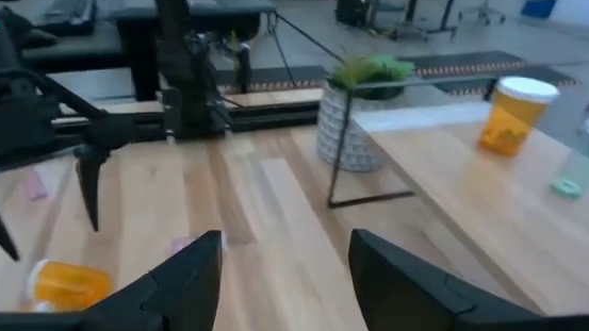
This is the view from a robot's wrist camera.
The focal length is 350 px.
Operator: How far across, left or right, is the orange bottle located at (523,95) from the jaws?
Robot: right 233 millimeters
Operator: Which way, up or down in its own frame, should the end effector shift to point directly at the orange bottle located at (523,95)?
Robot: up
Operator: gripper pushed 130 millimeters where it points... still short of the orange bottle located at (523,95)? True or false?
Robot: true
